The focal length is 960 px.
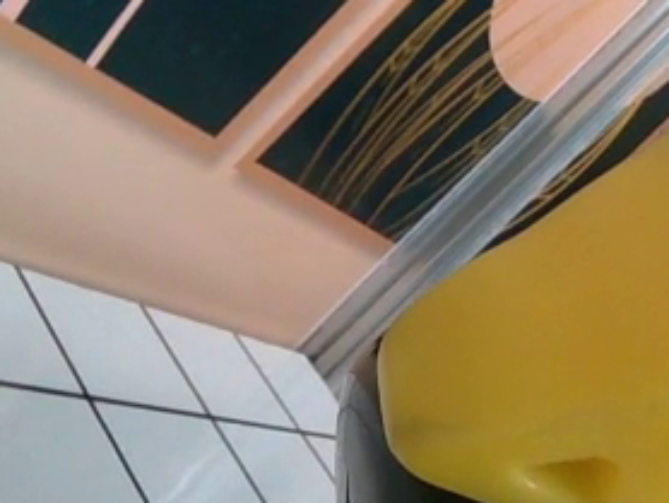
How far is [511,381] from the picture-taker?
7.0 centimetres

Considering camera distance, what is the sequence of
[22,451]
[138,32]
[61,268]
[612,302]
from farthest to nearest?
[61,268]
[138,32]
[22,451]
[612,302]

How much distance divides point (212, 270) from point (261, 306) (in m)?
0.078

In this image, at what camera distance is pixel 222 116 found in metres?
0.612

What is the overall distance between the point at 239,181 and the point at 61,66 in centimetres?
16.7

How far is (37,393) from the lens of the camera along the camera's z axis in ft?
1.568

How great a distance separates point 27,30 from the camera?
0.500m

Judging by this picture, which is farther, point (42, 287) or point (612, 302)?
point (42, 287)

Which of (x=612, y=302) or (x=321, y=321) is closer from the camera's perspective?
(x=612, y=302)

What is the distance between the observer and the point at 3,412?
44.8cm

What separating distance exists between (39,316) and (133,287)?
0.125 m

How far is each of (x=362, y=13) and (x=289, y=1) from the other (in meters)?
0.057

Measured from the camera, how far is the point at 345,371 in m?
0.850

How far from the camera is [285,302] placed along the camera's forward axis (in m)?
0.799

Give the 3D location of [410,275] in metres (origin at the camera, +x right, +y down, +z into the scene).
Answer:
(0.067, 0.021, 0.832)

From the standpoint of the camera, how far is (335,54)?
627 millimetres

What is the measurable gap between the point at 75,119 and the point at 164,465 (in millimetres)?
197

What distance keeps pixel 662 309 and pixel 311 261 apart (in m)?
0.711

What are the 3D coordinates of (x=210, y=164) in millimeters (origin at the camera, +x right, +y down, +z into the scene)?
(-78, -56, 636)

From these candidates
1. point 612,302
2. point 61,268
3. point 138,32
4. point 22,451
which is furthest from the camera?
point 61,268

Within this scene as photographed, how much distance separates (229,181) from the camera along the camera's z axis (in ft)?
2.164

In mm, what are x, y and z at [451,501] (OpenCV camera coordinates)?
(9, 20, 74)

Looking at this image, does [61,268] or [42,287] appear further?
[61,268]
